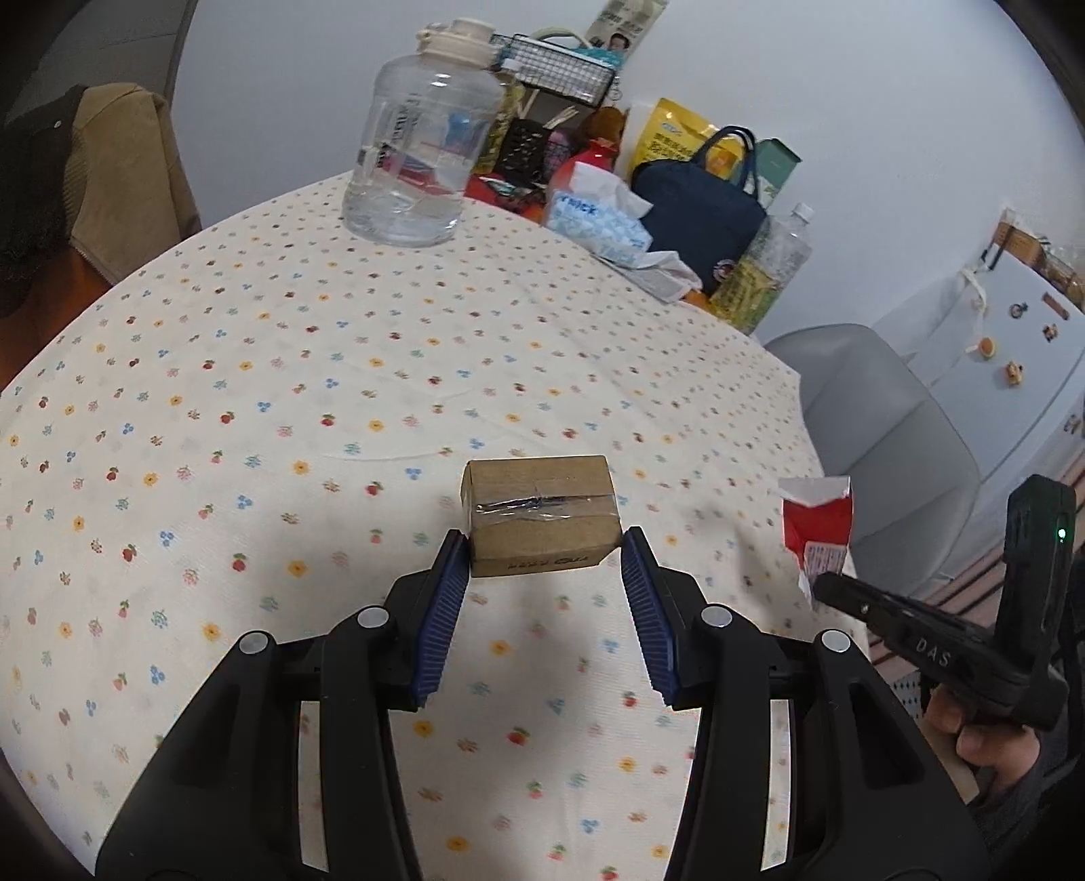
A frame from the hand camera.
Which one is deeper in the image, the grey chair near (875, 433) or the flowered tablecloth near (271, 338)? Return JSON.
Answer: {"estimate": "grey chair"}
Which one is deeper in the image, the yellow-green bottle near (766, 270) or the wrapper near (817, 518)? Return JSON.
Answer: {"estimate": "yellow-green bottle"}
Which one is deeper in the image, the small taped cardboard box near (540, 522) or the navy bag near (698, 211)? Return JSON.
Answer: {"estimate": "navy bag"}
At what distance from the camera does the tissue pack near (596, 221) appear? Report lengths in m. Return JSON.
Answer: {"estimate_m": 0.482}
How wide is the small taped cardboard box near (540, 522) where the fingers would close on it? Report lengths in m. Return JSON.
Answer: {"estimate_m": 0.046}
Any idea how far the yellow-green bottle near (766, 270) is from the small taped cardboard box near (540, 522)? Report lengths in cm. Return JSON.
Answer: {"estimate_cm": 57.1}
